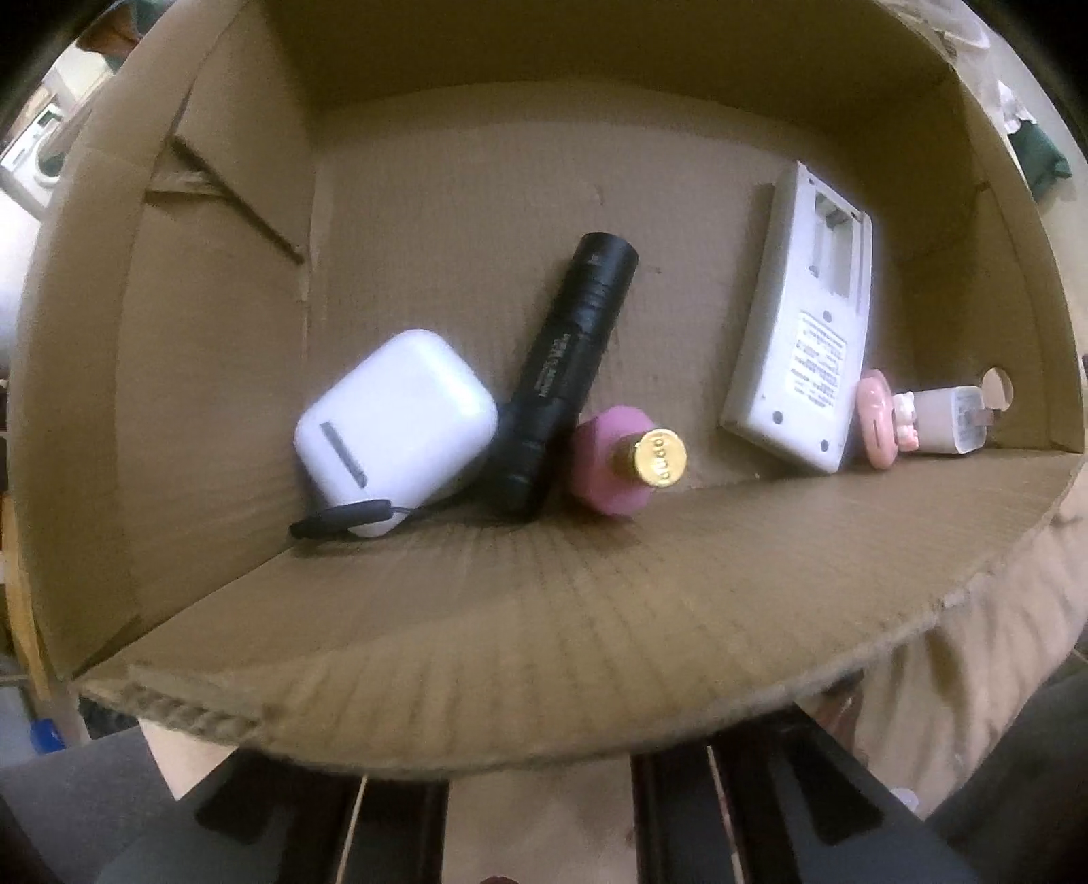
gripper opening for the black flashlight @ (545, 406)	1.9 cm
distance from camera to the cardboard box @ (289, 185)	10.0 cm
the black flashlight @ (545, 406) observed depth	11.0 cm
